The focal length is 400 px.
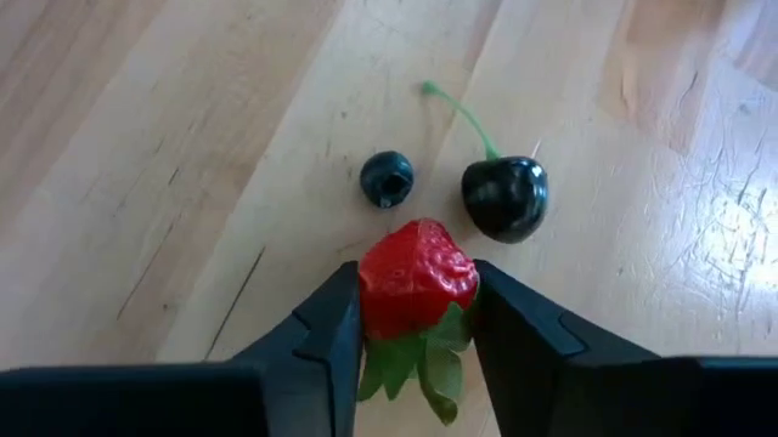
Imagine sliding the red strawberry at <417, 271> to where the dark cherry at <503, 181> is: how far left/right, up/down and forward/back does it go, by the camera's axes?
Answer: 0.9 in right, 0.8 in up, 0.4 in forward
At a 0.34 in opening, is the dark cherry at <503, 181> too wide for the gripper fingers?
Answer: Yes
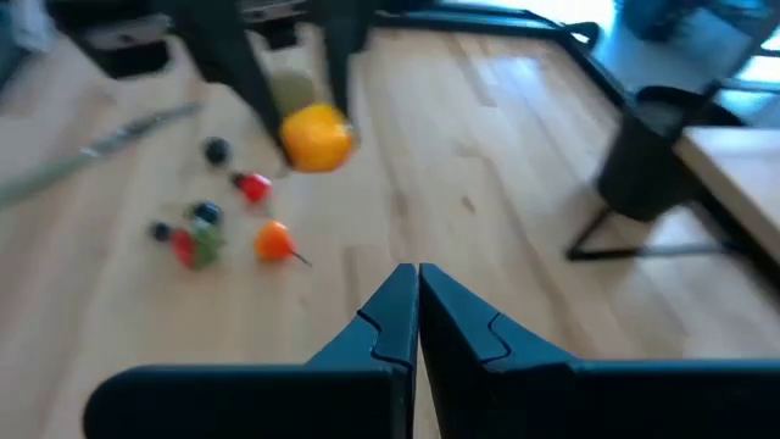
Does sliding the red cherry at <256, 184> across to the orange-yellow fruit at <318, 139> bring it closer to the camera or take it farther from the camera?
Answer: Closer
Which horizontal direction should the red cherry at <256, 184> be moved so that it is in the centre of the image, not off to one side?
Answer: Right
